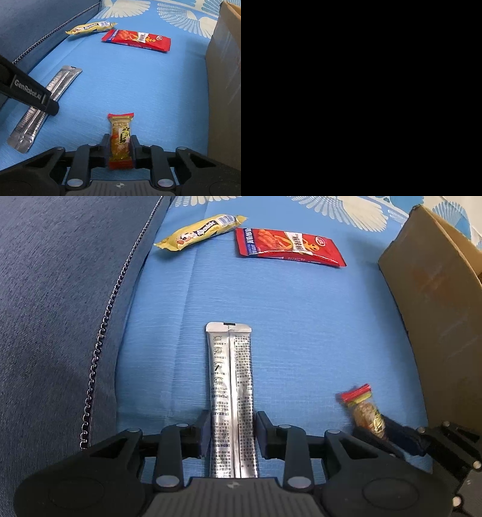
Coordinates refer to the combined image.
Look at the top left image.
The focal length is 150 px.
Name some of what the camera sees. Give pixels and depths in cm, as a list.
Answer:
- cushion [143,88]: 22.5 cm
- small snack bar [121,141]: 13.5 cm
- candy roll [91,28]: 31.6 cm
- silver packet [32,122]: 17.8 cm

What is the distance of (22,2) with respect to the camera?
0.664 ft

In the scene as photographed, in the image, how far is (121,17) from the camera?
1.358 ft

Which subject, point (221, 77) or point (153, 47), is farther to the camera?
point (153, 47)

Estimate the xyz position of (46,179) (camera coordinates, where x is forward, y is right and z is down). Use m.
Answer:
(0.054, -0.032, 0.035)

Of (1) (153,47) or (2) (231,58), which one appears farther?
(1) (153,47)

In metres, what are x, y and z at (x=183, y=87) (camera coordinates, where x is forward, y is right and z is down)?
(0.225, 0.099, -0.017)

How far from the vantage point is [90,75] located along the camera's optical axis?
0.803ft

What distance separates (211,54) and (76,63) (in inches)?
9.87

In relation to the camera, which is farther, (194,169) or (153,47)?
(153,47)

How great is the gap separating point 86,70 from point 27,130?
5.34 inches

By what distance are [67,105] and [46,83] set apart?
0.229ft

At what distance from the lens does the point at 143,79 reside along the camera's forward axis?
0.235 m

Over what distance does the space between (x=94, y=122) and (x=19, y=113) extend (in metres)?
0.124

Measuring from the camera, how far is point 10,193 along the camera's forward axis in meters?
0.039

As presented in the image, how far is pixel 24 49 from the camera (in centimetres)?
23.9

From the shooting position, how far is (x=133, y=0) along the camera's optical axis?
0.462 metres

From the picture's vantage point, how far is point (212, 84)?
0.206 m
